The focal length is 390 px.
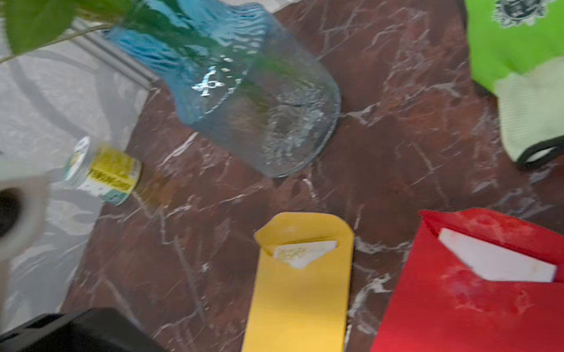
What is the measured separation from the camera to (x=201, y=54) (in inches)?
12.78

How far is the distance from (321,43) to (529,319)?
35.9 centimetres

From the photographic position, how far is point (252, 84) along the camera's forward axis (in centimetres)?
33.4

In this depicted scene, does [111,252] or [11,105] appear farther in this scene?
[11,105]

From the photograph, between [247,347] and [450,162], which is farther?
[247,347]

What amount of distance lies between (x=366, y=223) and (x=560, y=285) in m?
0.144

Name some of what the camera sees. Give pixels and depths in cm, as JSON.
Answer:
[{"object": "red envelope", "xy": [479, 344], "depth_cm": 21.6}]

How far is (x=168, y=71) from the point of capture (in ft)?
1.101

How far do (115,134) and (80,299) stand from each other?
319 millimetres

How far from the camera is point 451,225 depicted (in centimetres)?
25.0

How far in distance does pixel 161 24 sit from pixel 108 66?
604 millimetres

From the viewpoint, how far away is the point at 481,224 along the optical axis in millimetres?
224

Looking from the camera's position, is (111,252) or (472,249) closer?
(472,249)

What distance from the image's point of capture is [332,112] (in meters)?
0.387

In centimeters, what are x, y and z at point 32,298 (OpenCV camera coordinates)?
(-40.6, 18.9, 70.7)

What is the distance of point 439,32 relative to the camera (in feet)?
1.123

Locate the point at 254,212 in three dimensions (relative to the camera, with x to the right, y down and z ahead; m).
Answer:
(-0.027, 0.036, 0.428)

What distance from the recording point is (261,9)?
1.148ft
